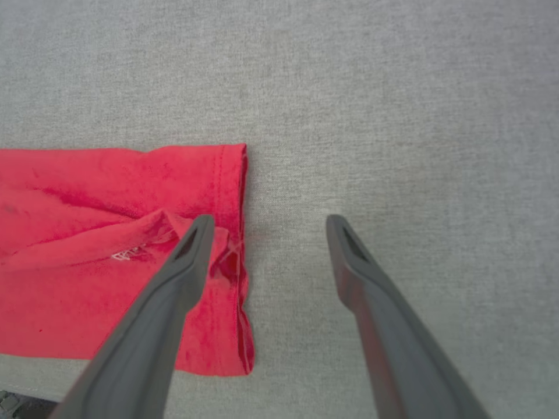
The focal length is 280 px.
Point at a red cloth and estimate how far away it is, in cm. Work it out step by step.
Pixel: (18, 219)
Opposite edges: (69, 150), (74, 358)
Size in the image = √((74 - 69)² + (358 - 150)²) = 208 px
Real size ≈ 13.0 cm
Distance = focal length · real size / size in the image = 280 · 13.0 / 208 = 17.5 cm
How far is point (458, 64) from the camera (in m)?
0.154
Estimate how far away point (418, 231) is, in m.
0.148
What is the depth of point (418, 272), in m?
0.147
